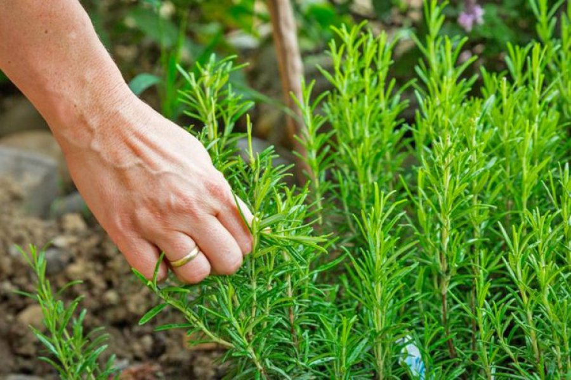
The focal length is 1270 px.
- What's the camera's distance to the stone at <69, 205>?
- 1.160m or so.
